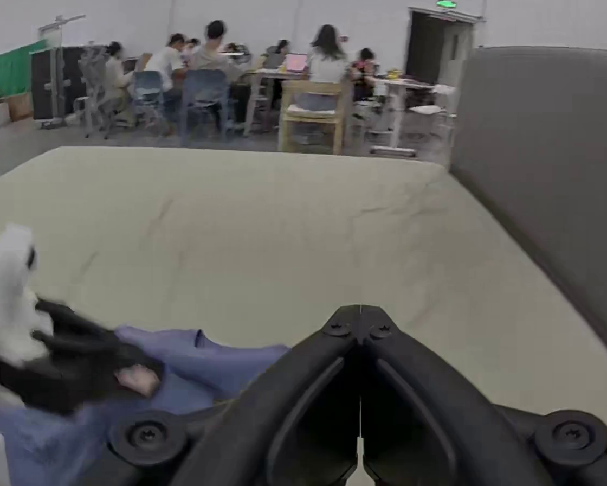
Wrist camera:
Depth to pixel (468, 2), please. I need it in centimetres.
411.6 cm
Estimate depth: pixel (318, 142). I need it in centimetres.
341.6 cm
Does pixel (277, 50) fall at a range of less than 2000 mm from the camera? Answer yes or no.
no
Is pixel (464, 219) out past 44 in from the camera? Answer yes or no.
no
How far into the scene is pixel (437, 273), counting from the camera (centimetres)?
60.4 cm
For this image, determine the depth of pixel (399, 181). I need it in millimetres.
1032 mm
